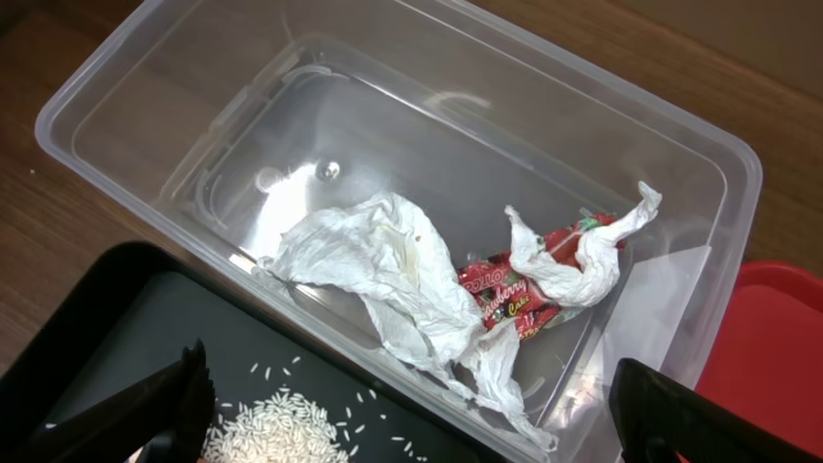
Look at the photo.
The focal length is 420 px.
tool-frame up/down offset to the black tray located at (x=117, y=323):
down 10 centimeters
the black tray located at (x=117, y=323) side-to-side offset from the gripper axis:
left 19 centimeters
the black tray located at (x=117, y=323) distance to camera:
27 centimeters
